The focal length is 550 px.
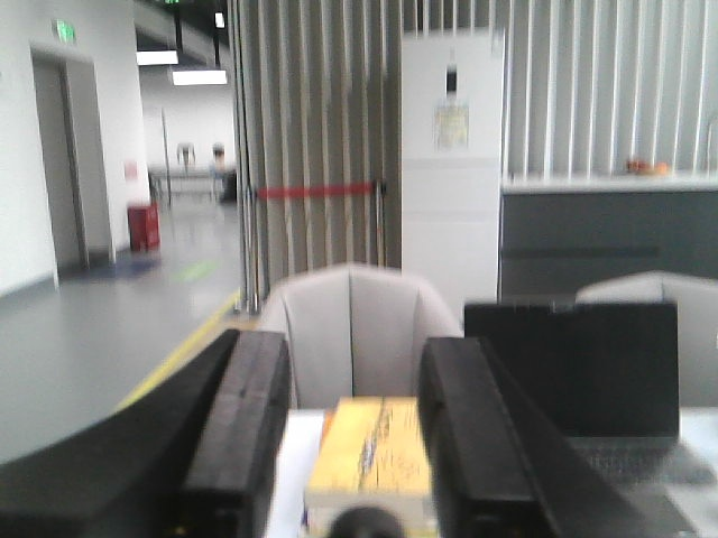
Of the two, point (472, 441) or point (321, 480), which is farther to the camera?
point (321, 480)

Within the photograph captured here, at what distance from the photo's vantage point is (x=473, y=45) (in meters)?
3.154

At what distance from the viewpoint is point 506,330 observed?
79.6cm

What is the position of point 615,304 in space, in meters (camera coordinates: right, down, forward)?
(0.365, 0.086, 0.792)

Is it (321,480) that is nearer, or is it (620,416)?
(321,480)

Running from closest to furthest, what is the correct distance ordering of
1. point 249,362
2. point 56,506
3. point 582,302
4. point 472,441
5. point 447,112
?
point 56,506, point 472,441, point 249,362, point 582,302, point 447,112

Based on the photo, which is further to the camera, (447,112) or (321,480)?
(447,112)

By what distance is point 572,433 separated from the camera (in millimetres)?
802

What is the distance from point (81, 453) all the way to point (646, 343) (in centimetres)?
85.6

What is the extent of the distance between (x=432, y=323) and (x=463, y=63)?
7.877ft

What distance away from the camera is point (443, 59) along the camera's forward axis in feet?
10.450

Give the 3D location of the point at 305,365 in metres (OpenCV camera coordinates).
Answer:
(-0.114, 0.256, 1.156)

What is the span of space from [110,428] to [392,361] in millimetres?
1123

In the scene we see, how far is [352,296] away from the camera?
1205 millimetres

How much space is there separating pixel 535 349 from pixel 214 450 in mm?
774

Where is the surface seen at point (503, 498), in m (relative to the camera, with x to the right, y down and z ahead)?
(0.018, 0.033, 0.071)

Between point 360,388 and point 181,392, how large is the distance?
1.141 meters

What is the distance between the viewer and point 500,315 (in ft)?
2.608

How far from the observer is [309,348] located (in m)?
1.160

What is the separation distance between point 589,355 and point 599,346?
0.76 inches

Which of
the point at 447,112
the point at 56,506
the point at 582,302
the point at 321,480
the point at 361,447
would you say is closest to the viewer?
the point at 56,506

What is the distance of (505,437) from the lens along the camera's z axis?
83mm

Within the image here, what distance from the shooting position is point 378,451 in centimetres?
68.1
